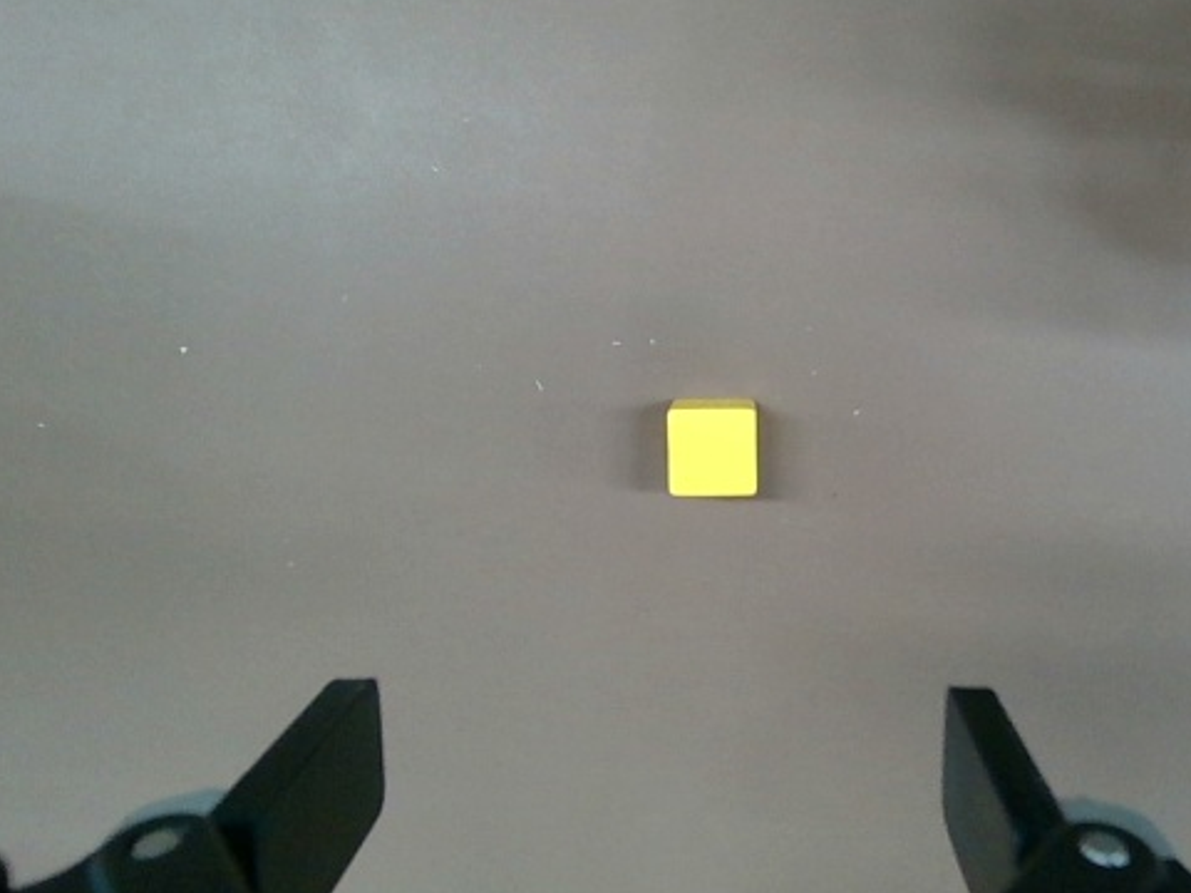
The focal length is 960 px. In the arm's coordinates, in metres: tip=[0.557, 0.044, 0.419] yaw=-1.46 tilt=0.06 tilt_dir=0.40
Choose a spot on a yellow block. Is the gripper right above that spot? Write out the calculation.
Yellow block: pixel (710, 430)
Spot straight below the gripper: (722, 430)
Gap right in the image ≈ -0.006 m
Gap up in the image ≈ 0.000 m
Image right, in the arm's axes = (cos(yaw), sin(yaw)) = (cos(-1.46), sin(-1.46)) = (0.111, -0.994)
Image up, in the arm's axes = (-sin(yaw), cos(yaw)) = (0.994, 0.111)
Move = gap right × image right + gap up × image up = -0.006 × (0.111, -0.994) + 0.000 × (0.994, 0.111) = (-0.001, 0.006) m
New position = tip + move = (0.557, 0.044) + (-0.001, 0.006) = (0.556, 0.050) m
Length of the move = √((-0.001)² + 0.006²) = 0.006 m
Lined up (within 0.02 m)? 0.006 < 0.02, so yes
